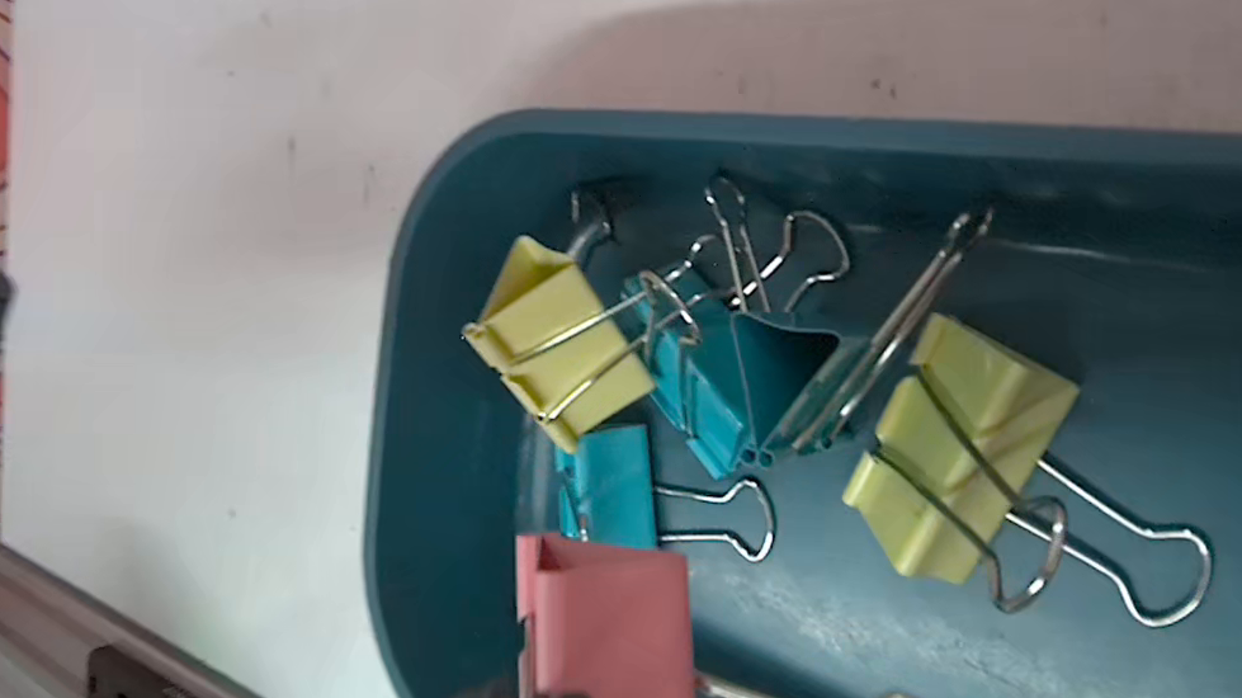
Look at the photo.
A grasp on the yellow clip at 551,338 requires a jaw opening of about 3 centimetres.
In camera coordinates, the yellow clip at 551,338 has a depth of 23 centimetres.
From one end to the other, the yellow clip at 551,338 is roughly 5 centimetres.
